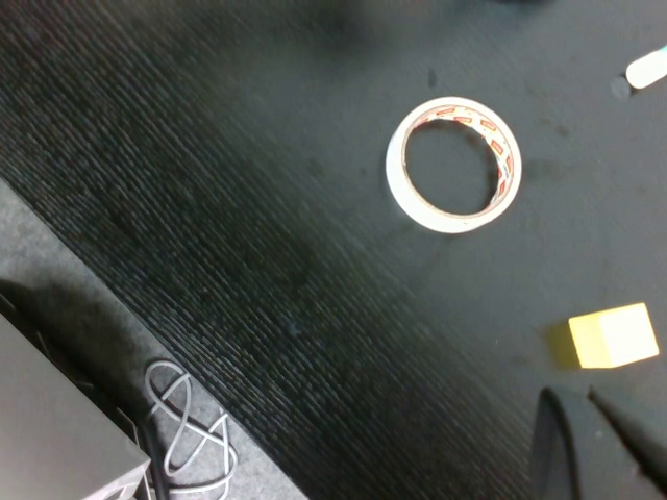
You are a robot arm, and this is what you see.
| breadth of the tape roll at pixel (462,109) | 3.8 inches |
